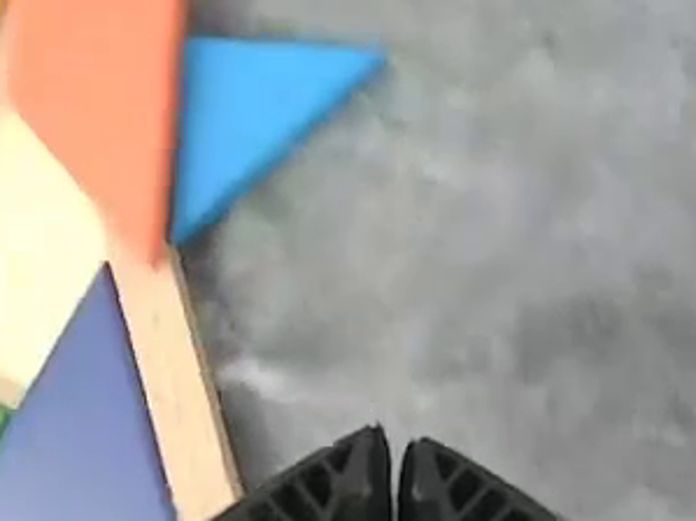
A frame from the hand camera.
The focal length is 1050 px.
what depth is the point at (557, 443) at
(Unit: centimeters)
It's about 18.3 centimeters away.
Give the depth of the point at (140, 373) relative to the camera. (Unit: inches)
I'd estimate 7.4 inches.
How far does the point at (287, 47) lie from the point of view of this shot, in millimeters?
About 188 millimeters from the camera.
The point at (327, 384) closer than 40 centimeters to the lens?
yep
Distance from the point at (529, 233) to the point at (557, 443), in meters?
About 0.038 meters.
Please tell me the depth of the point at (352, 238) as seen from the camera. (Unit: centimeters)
19.0 centimeters.
